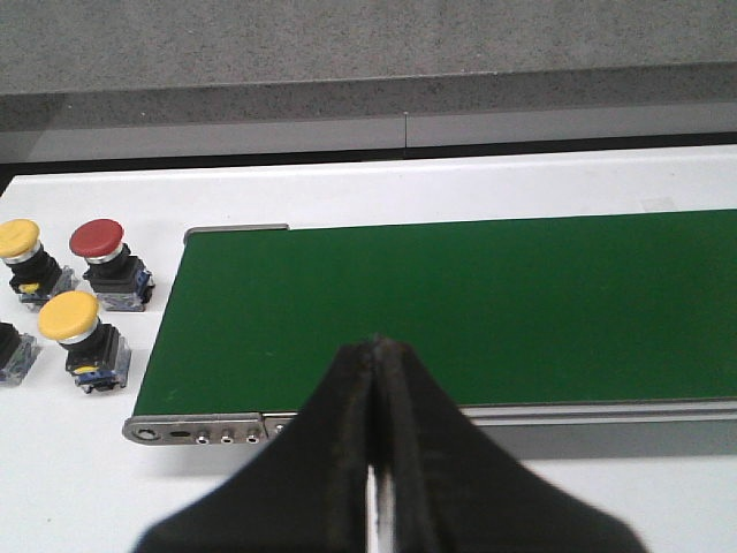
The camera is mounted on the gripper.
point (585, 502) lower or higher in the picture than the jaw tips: lower
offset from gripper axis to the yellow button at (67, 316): left 0.191 meters and down 0.095 meters
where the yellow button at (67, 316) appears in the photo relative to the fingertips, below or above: above
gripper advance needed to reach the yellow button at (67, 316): 0.237 meters
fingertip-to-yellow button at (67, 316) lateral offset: left 0.191 meters
